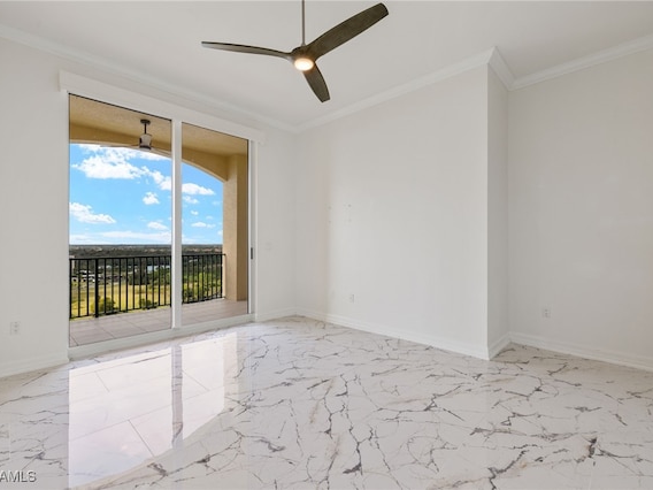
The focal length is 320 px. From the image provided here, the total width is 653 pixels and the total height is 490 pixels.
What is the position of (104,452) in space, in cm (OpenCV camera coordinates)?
(-124, 116, 179)

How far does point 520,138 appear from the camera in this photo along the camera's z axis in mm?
3683

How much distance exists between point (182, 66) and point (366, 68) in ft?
6.36

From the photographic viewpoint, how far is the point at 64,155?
3.11 meters

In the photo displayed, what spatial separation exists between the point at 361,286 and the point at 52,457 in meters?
3.27

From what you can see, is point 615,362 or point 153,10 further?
point 615,362

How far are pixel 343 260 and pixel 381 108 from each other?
2.04 metres

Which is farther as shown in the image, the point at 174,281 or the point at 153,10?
the point at 174,281

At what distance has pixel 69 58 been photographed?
3.10 meters

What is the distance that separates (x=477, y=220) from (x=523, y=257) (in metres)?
0.90

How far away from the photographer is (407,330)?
12.5ft

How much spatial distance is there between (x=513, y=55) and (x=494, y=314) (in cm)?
260

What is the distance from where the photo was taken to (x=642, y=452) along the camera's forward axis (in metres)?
1.80

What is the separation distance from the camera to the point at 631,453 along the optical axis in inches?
70.6

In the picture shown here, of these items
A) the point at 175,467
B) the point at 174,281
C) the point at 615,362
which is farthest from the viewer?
the point at 174,281

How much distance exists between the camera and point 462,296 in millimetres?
3369

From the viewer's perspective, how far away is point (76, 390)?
2520mm

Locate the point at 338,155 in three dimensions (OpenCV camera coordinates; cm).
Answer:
(17, -127, 460)

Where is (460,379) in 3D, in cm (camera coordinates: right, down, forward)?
(114, 114, 275)

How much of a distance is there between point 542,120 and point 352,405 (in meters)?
3.53

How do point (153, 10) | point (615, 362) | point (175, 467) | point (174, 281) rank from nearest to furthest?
point (175, 467), point (153, 10), point (615, 362), point (174, 281)

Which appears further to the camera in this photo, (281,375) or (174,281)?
(174,281)

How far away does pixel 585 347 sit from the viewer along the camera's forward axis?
3.27 meters
